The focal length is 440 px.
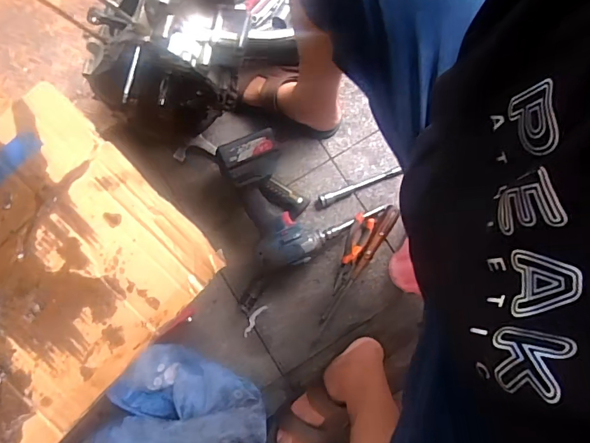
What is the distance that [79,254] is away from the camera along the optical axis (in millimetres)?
484

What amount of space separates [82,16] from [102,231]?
0.58 m

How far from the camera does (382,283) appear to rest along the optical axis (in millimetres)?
849

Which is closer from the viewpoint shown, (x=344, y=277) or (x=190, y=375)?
(x=190, y=375)

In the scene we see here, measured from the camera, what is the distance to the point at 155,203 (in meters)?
0.50

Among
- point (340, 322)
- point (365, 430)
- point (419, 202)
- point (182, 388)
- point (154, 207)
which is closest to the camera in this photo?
point (419, 202)

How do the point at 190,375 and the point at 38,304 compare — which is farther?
the point at 190,375

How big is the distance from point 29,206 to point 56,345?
0.16m

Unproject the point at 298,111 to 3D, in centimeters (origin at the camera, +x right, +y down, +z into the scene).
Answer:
(0.6, -19.8, 80.7)

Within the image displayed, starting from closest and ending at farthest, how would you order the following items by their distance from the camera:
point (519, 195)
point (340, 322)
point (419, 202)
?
point (519, 195) < point (419, 202) < point (340, 322)

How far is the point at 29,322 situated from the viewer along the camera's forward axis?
18.46 inches

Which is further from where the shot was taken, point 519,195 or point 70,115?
point 70,115

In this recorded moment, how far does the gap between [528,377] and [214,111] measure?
58.1cm

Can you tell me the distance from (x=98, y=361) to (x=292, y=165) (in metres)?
0.53

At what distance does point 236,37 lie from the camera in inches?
23.70

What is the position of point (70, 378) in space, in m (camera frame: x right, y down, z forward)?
(-0.240, 0.167, 0.463)

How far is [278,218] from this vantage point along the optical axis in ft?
2.69

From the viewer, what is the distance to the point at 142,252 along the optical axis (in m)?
0.49

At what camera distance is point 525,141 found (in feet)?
0.90

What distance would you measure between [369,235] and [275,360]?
29.1cm

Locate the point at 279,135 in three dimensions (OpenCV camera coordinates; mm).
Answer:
(-32, -172, 891)

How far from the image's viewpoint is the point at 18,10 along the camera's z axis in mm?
807
